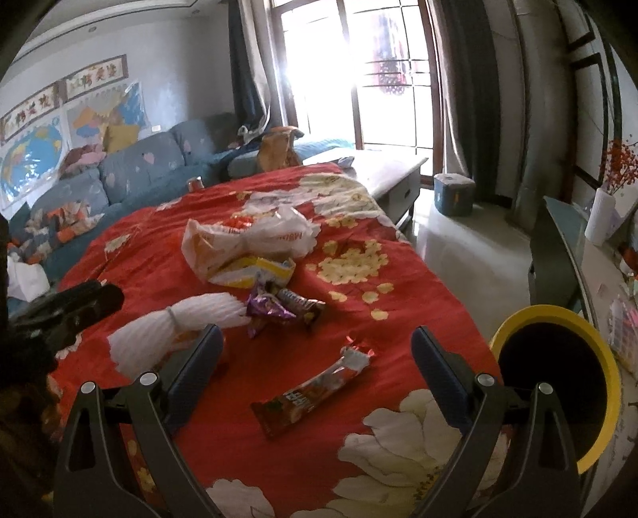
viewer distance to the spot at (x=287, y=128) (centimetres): 232.8
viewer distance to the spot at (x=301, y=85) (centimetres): 220.4
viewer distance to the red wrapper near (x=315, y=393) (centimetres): 15.3
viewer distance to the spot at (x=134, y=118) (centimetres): 180.8
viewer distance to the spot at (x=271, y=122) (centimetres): 237.0
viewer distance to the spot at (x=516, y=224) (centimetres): 130.3
